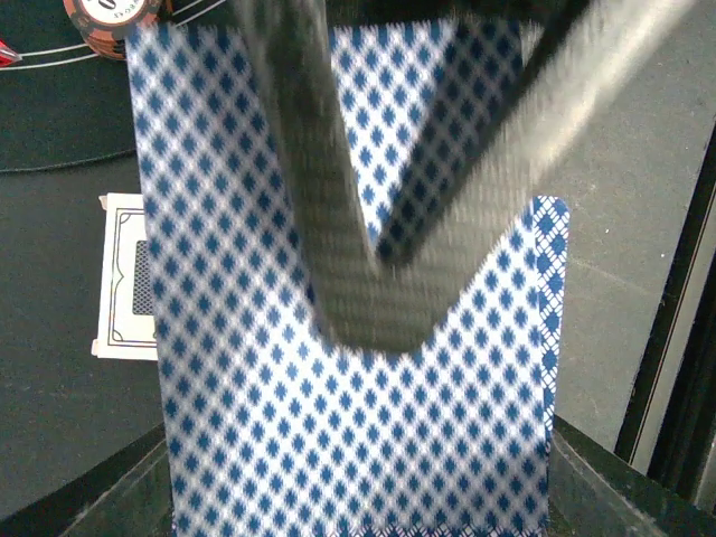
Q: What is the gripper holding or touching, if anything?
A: A blue and white patterned object
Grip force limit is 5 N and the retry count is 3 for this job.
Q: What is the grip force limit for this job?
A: 5 N
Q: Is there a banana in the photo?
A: No, there is no banana in the photo.
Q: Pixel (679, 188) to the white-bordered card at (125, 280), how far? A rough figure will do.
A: Approx. 9 inches.
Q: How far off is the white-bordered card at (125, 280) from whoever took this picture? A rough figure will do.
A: Approx. 7 inches.
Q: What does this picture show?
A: A close-up from a gripper's camera shows a blue and white patterned object in front of it, with a patterned card on a dark surface to the left and part of a round chip at the top.
